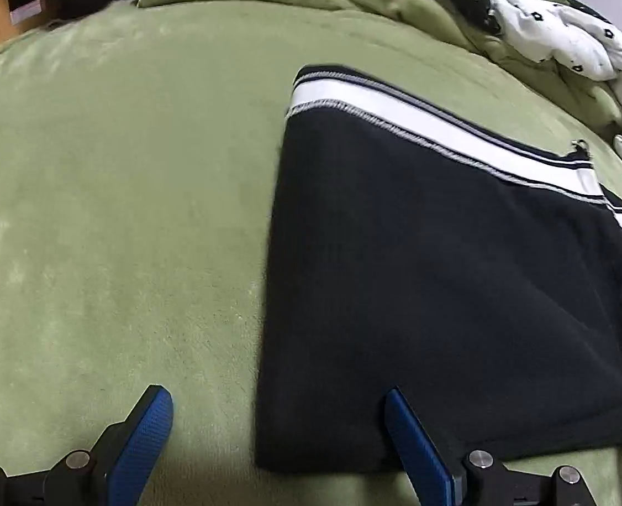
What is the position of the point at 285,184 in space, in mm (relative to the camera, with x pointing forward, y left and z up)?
(165, 12, 34)

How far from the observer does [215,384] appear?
11.1cm

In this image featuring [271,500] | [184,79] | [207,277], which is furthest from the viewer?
[184,79]

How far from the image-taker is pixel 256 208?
0.17m

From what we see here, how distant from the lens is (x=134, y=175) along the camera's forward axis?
0.17m

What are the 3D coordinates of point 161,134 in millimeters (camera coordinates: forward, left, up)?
(200, 96, 82)

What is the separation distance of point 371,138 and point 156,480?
18.8 centimetres

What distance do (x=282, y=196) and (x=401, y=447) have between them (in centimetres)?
12.0

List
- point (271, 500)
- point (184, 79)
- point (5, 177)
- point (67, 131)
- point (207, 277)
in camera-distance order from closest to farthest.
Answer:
point (271, 500) → point (207, 277) → point (5, 177) → point (67, 131) → point (184, 79)

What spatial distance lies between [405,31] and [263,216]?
0.58 meters

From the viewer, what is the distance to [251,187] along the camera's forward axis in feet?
0.58

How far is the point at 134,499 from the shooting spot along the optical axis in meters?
0.06

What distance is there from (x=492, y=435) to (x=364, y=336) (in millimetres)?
71

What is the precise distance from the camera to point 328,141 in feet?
0.56

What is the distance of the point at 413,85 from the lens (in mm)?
327

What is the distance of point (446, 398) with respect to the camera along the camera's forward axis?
11.6 centimetres

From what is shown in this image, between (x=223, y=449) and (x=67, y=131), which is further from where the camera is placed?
(x=67, y=131)

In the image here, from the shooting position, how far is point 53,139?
0.19 meters

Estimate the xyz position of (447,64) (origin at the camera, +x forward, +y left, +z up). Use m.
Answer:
(0.430, -0.209, 0.290)

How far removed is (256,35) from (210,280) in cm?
37.0

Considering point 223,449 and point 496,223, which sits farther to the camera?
point 496,223

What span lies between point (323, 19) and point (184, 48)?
0.27m

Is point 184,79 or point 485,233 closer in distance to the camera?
point 485,233
